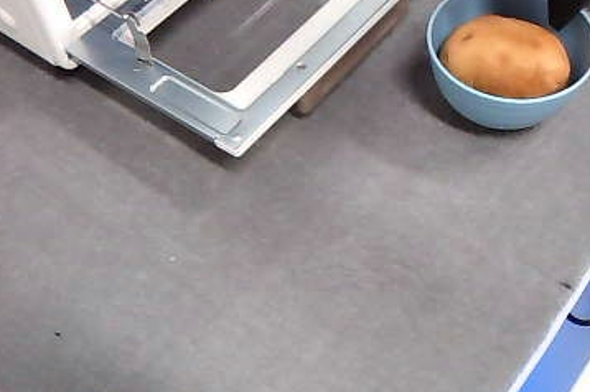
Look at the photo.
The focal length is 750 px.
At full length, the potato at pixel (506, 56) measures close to 0.090 m.
